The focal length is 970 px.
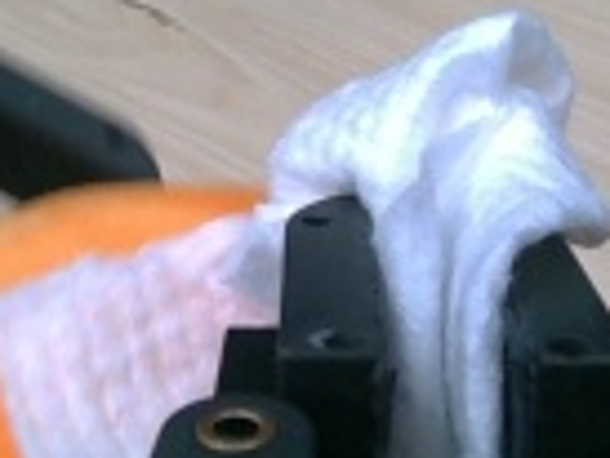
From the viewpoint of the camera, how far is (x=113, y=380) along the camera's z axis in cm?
10.6

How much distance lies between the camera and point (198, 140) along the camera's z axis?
323 millimetres

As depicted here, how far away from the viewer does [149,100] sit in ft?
1.139

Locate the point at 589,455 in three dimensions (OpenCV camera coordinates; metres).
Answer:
(0.021, 0.017, 0.073)

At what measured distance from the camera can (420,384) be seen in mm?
85

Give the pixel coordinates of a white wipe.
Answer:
[438,224]

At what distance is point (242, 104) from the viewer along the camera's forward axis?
1.102ft

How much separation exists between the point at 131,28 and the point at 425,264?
323 millimetres

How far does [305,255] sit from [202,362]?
0.023 meters

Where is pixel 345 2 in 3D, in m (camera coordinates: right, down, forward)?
(0.016, -0.090, 0.379)

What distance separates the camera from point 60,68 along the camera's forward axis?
37.5cm

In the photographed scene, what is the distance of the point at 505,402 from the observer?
0.079 m

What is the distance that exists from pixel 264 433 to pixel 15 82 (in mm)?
99

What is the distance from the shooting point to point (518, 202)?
0.085 metres

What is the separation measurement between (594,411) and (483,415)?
0.011 metres
